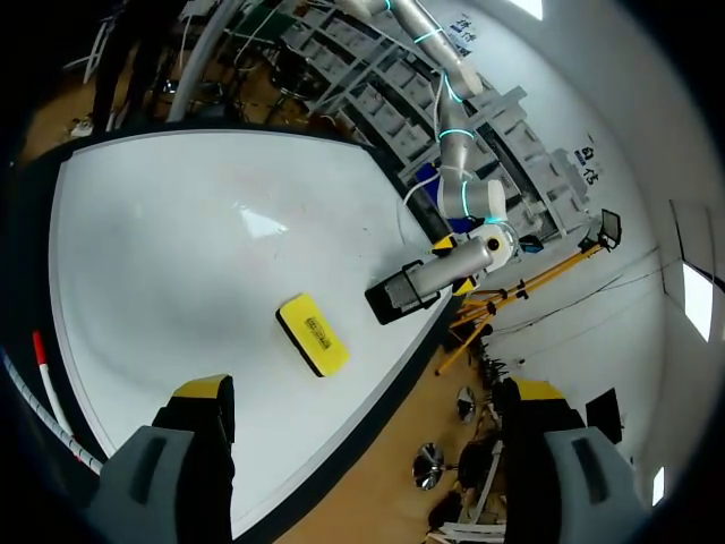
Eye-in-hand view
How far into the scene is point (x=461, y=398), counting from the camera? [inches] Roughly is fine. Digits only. 73
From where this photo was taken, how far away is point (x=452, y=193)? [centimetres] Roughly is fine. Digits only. 55
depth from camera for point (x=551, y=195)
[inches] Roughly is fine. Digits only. 55
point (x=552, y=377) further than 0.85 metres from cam Yes
